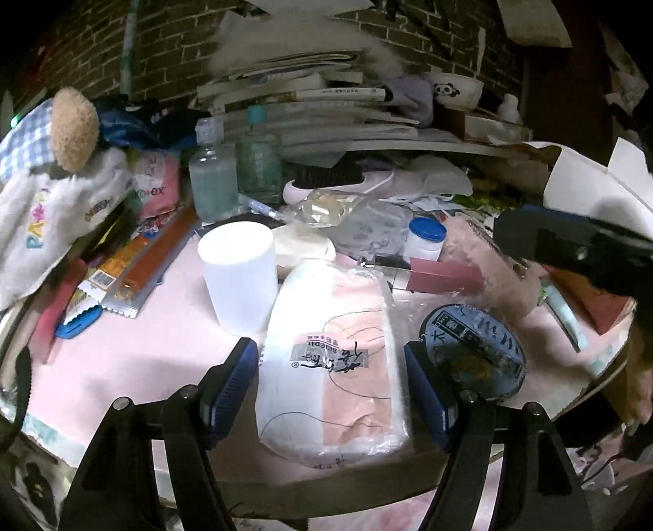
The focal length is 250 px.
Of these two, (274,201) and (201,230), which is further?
(274,201)

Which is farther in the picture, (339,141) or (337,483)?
(339,141)

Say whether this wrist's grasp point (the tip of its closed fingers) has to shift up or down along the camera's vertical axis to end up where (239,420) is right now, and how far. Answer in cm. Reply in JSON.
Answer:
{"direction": "down", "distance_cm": 3.1}

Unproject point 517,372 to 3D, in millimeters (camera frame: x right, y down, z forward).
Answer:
(101, 50, 97)

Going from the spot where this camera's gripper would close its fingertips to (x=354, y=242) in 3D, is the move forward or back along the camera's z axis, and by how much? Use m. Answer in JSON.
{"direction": "forward", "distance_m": 0.087}

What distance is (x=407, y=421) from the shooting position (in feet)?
0.273

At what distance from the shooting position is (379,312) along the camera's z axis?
0.130m

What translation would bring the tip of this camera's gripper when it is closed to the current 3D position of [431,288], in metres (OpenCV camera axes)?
(0.075, -0.028, 0.037)

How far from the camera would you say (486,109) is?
37.4 cm

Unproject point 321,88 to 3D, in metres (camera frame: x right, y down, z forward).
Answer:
(-0.006, -0.264, 0.276)

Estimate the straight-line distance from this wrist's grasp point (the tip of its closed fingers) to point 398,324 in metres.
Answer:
0.040

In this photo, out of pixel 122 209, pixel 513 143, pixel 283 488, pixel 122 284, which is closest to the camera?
pixel 283 488

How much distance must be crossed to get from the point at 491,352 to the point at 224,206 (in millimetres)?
253

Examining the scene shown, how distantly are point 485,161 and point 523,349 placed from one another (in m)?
0.385

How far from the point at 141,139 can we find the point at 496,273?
1.082 feet

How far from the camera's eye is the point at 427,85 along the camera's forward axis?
0.288 m

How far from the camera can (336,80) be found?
11.84 inches

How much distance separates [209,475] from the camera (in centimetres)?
4.1

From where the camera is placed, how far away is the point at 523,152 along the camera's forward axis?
0.298 m

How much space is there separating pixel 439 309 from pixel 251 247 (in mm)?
109

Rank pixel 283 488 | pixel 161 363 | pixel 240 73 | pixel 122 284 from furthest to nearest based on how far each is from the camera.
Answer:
pixel 240 73 > pixel 122 284 > pixel 161 363 > pixel 283 488

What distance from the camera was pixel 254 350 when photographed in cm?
10.7

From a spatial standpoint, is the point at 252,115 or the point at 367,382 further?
the point at 252,115

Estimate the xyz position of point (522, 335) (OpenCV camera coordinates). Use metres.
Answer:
(0.144, 0.042, 0.139)

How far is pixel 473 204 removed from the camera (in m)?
0.319

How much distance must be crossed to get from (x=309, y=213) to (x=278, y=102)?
0.241 meters

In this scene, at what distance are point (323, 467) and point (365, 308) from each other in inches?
3.24
